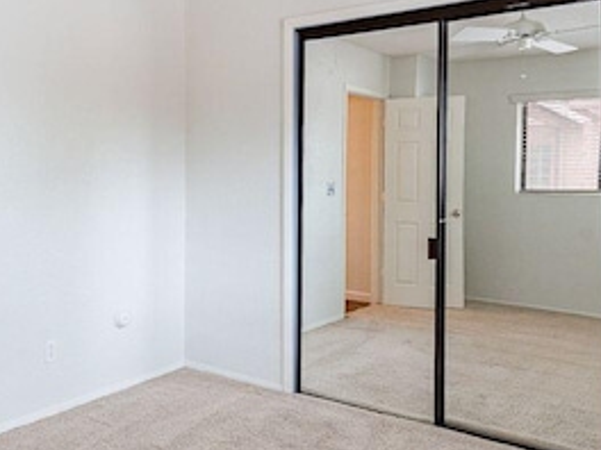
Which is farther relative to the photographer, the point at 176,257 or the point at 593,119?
the point at 176,257

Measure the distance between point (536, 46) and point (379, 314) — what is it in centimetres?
168

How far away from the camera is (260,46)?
4107 millimetres

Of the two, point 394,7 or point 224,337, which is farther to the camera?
point 224,337

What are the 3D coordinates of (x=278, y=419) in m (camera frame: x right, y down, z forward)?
(-0.13, 1.00, 3.73)

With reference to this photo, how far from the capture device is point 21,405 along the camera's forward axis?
345cm

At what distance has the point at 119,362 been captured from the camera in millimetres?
4053

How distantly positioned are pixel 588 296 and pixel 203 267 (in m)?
2.16

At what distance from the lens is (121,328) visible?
13.3ft

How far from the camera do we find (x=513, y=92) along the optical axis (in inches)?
139

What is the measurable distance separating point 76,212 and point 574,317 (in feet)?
8.33

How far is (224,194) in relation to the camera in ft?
14.2

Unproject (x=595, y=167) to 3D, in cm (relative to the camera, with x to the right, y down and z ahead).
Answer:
(128, -27, 334)

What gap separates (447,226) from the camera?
12.2 ft

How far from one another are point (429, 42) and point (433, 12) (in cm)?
15

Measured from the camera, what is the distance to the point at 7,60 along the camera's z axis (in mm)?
3229

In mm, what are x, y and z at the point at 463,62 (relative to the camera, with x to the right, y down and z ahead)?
(792, -822, 3600)

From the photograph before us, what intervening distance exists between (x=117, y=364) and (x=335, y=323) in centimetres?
130

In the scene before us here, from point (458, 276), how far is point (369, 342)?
732 millimetres

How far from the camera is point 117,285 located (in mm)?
4016

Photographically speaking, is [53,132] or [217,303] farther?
[217,303]
